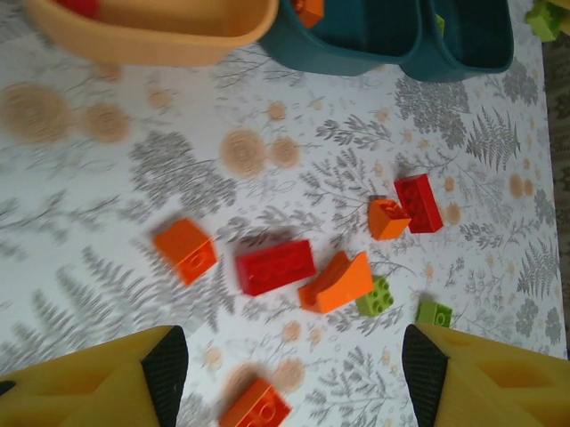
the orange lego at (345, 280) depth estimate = 12.0 inches
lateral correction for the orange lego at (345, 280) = Right
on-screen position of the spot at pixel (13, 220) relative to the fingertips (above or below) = Above
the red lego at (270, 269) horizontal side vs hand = Left
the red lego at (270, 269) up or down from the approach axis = Down
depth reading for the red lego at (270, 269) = 10.9 inches
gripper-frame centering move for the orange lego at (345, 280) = Right by 1.9 inches, down by 4.5 inches
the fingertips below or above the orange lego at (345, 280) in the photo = Below
